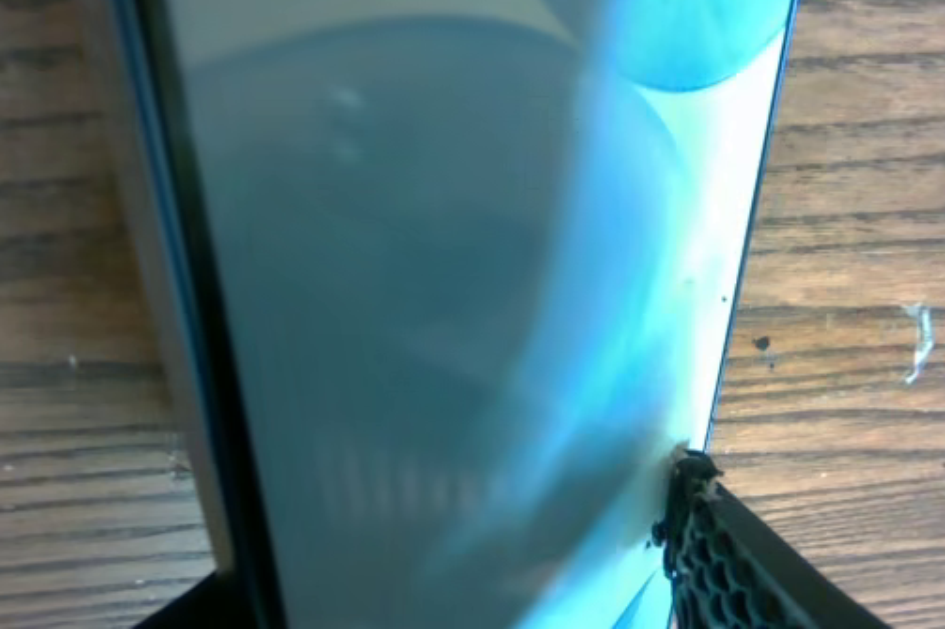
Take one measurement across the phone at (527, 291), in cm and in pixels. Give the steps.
True size: about 7.9 cm
Edges: (149, 291), (737, 291)
Size in the image = 737 - 149 = 588 px
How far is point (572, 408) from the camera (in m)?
0.086
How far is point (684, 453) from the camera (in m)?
0.094
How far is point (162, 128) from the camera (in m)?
0.066
